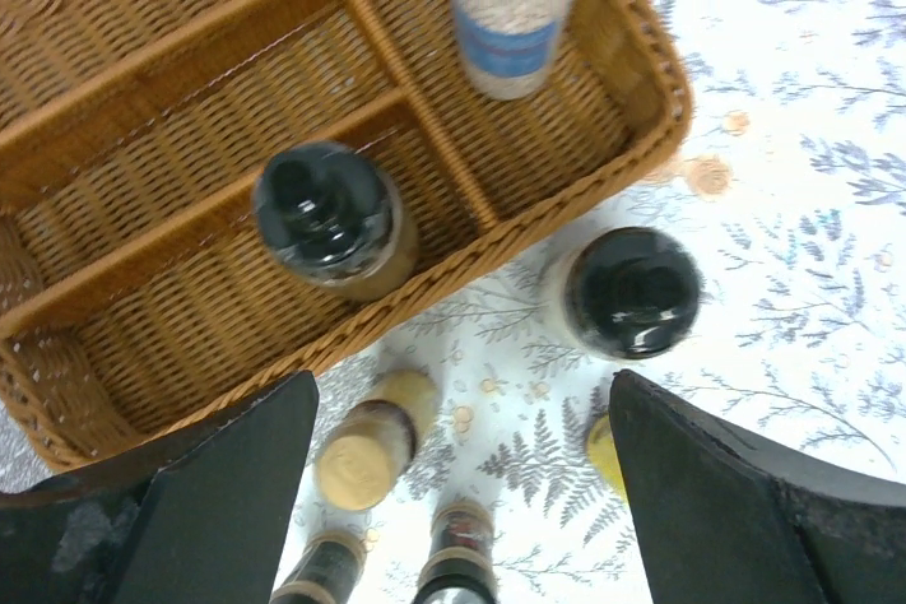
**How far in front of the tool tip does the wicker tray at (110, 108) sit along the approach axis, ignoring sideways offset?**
Around 0.20 m forward.

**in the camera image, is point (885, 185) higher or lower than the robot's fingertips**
Point (885, 185) is higher in the camera image.

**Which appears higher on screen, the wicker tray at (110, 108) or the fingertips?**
The wicker tray at (110, 108) is higher in the photo.

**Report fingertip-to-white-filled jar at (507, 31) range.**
Around 0.18 m to the white-filled jar at (507, 31).

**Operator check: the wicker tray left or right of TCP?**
The answer is left.

